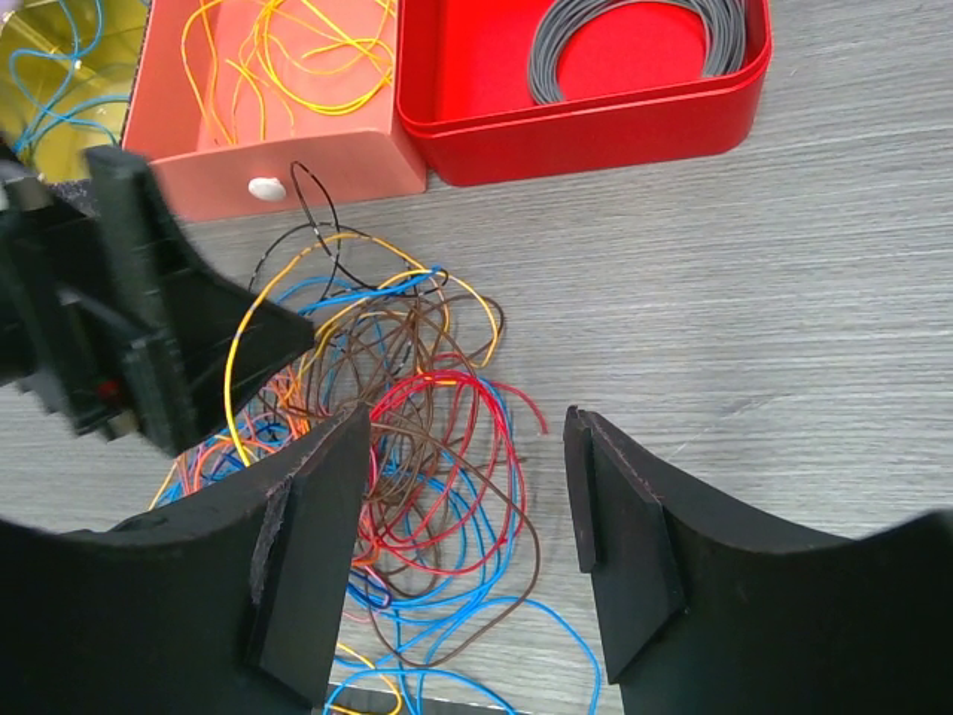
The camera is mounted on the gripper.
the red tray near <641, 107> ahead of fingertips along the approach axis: 0.186 metres
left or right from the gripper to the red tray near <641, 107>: Right
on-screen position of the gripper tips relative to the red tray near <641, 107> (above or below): Below
